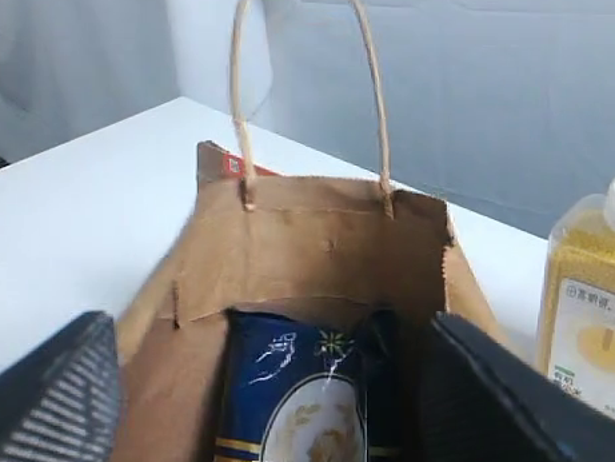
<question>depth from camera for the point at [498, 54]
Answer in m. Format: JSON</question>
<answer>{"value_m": 0.818}</answer>
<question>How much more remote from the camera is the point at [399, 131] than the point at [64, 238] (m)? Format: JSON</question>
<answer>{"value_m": 0.329}</answer>
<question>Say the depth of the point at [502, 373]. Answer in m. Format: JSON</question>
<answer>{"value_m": 0.095}</answer>
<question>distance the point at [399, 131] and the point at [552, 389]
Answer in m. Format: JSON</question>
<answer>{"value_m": 0.931}</answer>
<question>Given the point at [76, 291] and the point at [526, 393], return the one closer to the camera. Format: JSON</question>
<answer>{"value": "point at [526, 393]"}</answer>
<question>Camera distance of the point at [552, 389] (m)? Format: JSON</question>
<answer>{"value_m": 0.092}</answer>
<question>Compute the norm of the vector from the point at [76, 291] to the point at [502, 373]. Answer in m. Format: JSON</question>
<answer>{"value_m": 0.556}</answer>
